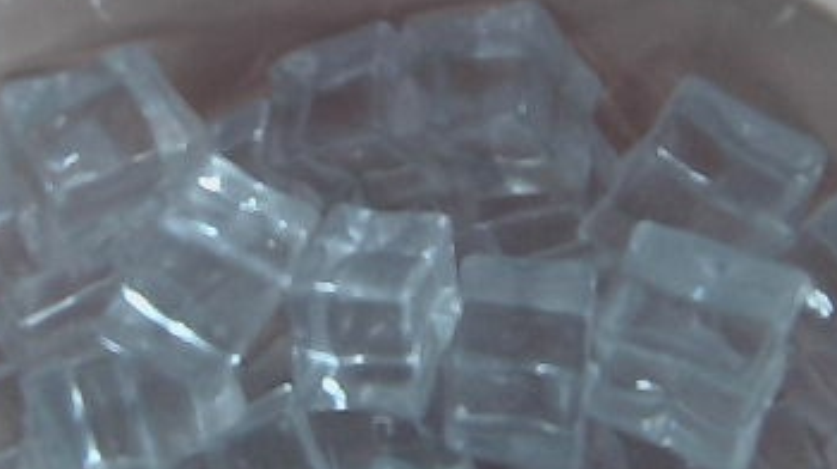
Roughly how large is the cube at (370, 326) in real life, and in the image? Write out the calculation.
Real size: about 2.8 cm
Opposite edges: (363, 408), (381, 213)
Size in the image = sqrt((381 - 363)^2 + (408 - 213)^2) = 196 px
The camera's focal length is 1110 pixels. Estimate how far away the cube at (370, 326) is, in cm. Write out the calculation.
Distance from the camera = focal length * real size / size in the image = 1110 * 2.8 / 196 = 15.9 cm
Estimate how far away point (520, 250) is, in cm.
16.2
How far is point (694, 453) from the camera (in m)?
0.15
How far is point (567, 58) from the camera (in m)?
0.15
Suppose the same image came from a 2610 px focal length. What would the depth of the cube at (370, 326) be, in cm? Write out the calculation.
Distance from the camera = focal length * real size / size in the image = 2610 * 2.8 / 196 = 37.3 cm
